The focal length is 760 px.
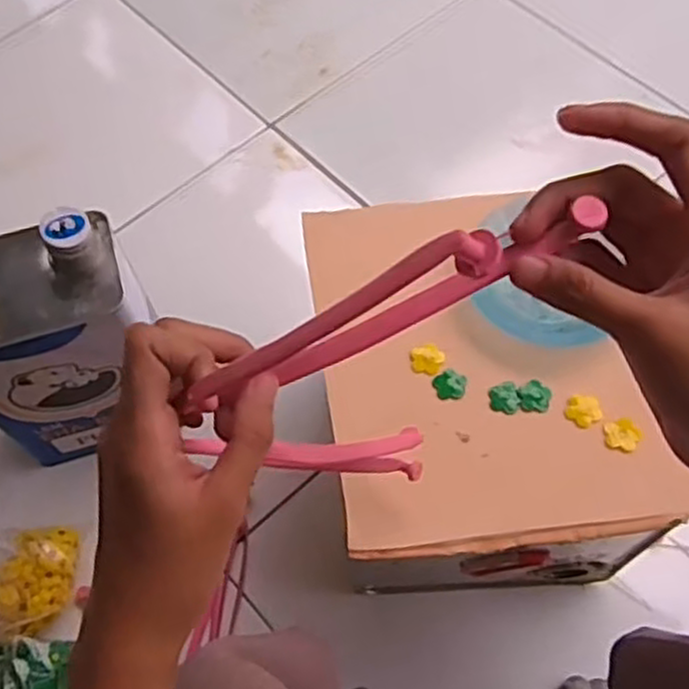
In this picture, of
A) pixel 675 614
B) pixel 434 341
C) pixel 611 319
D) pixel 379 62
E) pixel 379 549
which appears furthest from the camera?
pixel 379 62

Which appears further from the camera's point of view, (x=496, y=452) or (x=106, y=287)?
(x=106, y=287)

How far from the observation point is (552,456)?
508 mm

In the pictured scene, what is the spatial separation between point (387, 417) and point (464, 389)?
5.9cm

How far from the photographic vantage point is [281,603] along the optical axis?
0.718m

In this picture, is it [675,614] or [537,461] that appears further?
[675,614]

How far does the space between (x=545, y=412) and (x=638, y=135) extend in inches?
11.36

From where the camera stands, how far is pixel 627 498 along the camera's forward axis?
1.581 feet

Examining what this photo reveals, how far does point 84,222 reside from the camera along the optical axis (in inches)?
23.76

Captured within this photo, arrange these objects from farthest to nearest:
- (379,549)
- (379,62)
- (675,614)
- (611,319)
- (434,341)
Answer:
(379,62)
(675,614)
(434,341)
(379,549)
(611,319)

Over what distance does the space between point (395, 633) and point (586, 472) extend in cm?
31.2

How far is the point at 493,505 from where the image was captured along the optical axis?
498 millimetres

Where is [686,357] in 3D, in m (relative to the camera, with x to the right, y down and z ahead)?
(0.113, 0.004, 0.252)

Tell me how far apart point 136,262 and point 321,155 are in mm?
276

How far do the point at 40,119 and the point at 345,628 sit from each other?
827mm

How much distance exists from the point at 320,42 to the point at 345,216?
534 mm

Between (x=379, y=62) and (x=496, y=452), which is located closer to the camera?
(x=496, y=452)

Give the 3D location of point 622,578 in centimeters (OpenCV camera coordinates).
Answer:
(25.4, 21.4, 69.0)

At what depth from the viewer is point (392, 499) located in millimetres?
502

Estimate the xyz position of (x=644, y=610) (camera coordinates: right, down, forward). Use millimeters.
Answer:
(269, 239, 676)

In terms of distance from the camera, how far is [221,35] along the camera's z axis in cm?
106.6

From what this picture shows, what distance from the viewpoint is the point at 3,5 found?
5.092 ft

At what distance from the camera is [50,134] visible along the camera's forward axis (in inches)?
43.48
